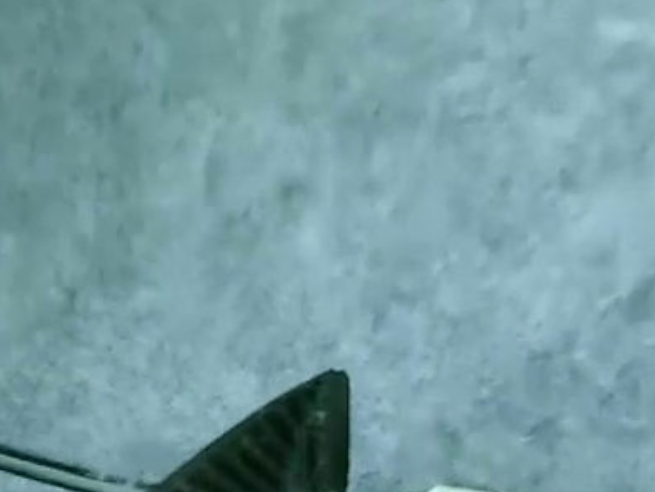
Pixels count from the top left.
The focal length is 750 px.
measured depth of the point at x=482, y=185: 13 centimeters
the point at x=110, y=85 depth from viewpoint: 15 centimeters
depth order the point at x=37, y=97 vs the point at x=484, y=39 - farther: the point at x=37, y=97
